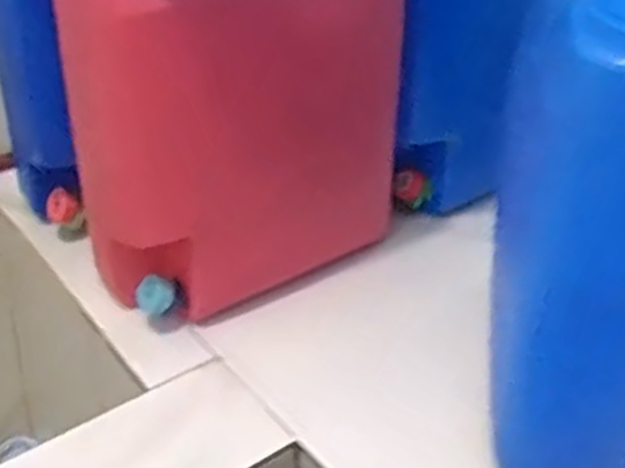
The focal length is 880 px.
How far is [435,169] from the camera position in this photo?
1014 millimetres

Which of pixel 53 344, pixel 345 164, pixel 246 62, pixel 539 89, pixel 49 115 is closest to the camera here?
pixel 539 89

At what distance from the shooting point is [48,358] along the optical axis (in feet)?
3.940

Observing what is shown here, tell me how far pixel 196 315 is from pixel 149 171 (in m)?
0.166

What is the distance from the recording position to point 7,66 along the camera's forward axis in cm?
93.7

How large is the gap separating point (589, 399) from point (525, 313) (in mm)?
76

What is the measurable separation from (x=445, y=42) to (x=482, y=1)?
0.185ft

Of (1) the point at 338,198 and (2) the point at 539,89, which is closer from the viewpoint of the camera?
(2) the point at 539,89

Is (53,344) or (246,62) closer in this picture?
(246,62)

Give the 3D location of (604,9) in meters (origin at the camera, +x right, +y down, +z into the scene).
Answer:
(0.176, -0.135, 0.529)

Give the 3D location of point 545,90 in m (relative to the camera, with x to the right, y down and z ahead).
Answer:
(0.151, -0.094, 0.574)

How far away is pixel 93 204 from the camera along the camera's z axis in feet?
2.751

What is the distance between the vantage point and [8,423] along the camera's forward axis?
1.199 m

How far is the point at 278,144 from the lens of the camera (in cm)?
80.6

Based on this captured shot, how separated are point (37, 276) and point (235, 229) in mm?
441

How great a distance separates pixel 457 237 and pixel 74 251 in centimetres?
45.0

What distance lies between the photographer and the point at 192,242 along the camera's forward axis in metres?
0.813

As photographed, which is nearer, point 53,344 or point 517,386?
point 517,386

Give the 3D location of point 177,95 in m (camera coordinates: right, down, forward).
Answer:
(-0.117, -0.120, 0.751)

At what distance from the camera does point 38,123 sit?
0.977 m

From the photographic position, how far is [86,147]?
826 mm

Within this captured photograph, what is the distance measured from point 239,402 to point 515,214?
12.27 inches

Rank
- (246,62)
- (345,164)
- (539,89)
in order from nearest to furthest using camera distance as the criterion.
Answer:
1. (539,89)
2. (246,62)
3. (345,164)
